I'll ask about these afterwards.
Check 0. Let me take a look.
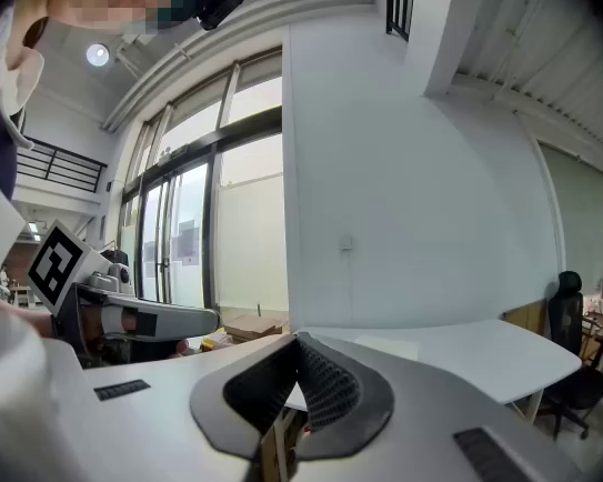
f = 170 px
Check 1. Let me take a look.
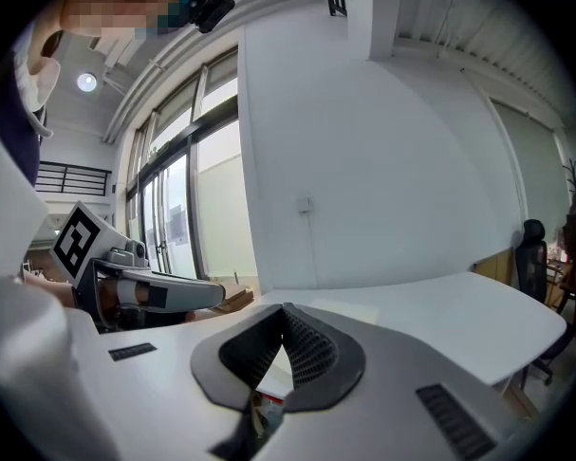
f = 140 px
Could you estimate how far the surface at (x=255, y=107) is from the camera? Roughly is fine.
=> In this image, the depth of the surface at (x=255, y=107) is roughly 88 centimeters.
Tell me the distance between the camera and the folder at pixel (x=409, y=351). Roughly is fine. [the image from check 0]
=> The camera is separated from the folder at pixel (x=409, y=351) by 44 centimeters.
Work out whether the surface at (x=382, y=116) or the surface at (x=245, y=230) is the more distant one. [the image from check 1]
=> Depth comparison of the surface at (x=382, y=116) and the surface at (x=245, y=230): the farther is the surface at (x=245, y=230).
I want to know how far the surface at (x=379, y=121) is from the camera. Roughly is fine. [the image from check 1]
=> The camera sees the surface at (x=379, y=121) at a depth of 66 centimeters.
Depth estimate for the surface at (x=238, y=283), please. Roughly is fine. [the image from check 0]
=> The distance between the lens and the surface at (x=238, y=283) is 143 centimeters.
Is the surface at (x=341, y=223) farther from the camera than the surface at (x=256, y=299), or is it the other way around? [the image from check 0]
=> Between the surface at (x=341, y=223) and the surface at (x=256, y=299), the more distant from the lens is the surface at (x=256, y=299).
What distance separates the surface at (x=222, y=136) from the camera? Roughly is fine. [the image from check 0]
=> Measured from the camera, the surface at (x=222, y=136) is 158 centimeters away.
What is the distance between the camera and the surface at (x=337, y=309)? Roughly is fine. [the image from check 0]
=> The surface at (x=337, y=309) has a depth from the camera of 92 centimeters.
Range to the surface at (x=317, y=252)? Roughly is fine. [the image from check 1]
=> The surface at (x=317, y=252) lies at roughly 81 centimeters from the camera.
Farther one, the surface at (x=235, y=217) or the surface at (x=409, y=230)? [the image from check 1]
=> For the surface at (x=235, y=217) versus the surface at (x=409, y=230), the deeper object is the surface at (x=235, y=217).
